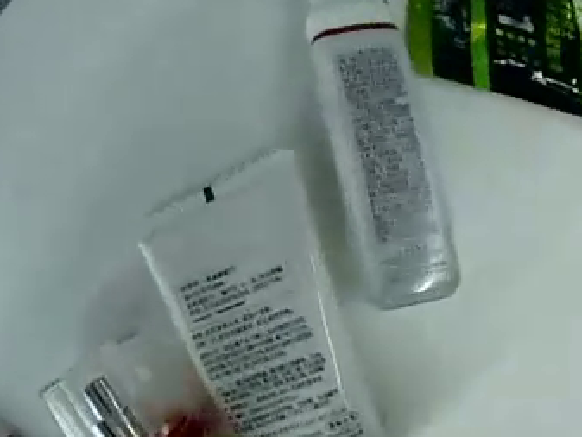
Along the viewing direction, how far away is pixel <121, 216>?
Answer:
12.9 cm.
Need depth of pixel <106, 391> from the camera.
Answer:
9.7 cm.
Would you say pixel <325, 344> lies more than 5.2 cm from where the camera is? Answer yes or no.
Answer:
Yes.
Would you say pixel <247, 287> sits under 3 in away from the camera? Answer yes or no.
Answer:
No.
